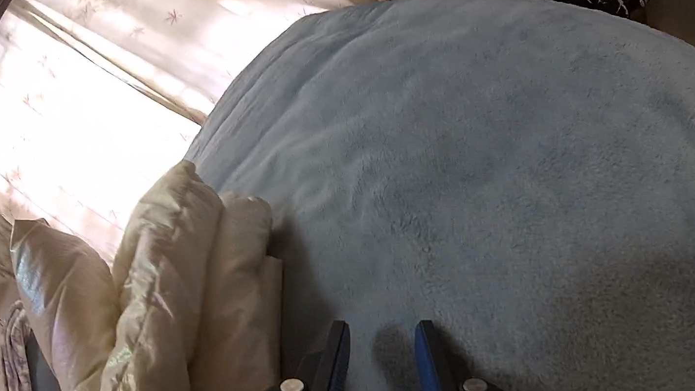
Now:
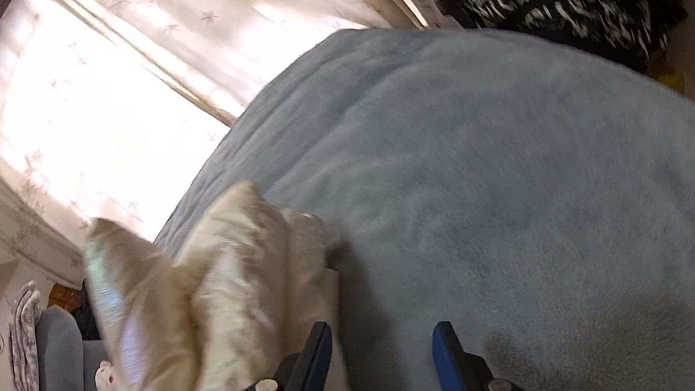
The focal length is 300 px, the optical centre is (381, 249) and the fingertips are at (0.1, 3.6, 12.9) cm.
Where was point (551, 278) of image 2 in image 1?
[524, 243]
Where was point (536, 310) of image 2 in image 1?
[504, 290]
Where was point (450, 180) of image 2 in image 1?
[393, 138]
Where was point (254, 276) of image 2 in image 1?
[162, 258]
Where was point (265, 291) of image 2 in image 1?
[172, 275]
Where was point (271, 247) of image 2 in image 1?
[192, 227]
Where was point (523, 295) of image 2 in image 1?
[484, 269]
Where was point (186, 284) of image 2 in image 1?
[120, 277]
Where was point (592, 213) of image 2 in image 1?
[574, 152]
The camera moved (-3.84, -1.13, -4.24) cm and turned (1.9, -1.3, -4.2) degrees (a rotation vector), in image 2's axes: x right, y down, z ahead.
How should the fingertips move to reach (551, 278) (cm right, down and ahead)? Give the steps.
Same point in image 1: (524, 243)
Lens distortion: too large to triangulate
Depth ≈ 15.5 cm
Right of the camera ≈ 10.0 cm
Down from the camera ≈ 1.7 cm
From the fingertips = (right, down, depth) - fingertips = (10.0, 1.7, 15.5) - (0.1, 3.6, 12.9) = (9.9, -1.9, 2.6) cm
Between the fingers? no
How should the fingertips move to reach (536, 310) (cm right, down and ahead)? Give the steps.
Same point in image 1: (504, 290)
Lens distortion: too large to triangulate
Depth ≈ 15.3 cm
Right of the camera ≈ 8.9 cm
Down from the camera ≈ 3.5 cm
From the fingertips = (right, down, depth) - fingertips = (8.9, 3.5, 15.3) - (0.1, 3.6, 12.9) = (8.8, -0.1, 2.4) cm
Between the fingers? no
